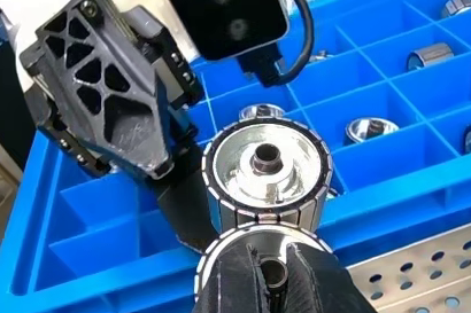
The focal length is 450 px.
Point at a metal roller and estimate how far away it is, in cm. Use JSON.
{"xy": [267, 167], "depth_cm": 10.4}
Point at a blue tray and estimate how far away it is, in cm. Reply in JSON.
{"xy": [112, 280], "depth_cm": 19.9}
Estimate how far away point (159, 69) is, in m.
0.162
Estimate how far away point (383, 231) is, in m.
0.200
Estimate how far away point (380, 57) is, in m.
0.315
